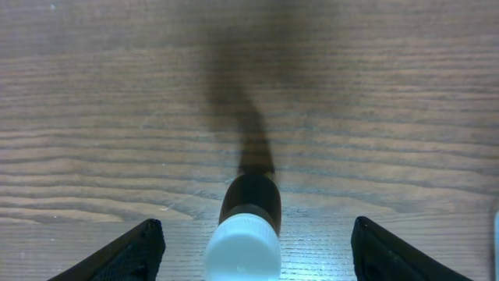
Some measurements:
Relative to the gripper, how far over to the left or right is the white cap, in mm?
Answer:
2 mm to the left.
